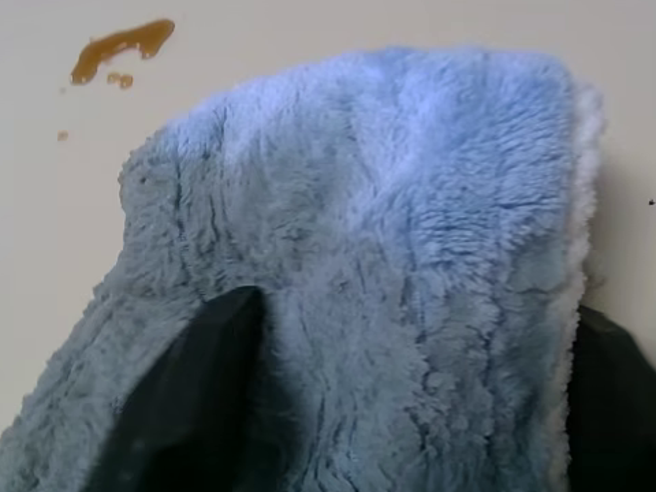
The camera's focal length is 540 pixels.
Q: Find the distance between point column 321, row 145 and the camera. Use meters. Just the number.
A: 0.127
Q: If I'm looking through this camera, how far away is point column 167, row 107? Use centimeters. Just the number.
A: 19.7
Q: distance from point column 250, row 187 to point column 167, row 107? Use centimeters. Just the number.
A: 8.3
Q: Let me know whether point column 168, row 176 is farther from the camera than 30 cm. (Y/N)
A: N
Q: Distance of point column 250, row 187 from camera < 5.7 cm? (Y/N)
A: N
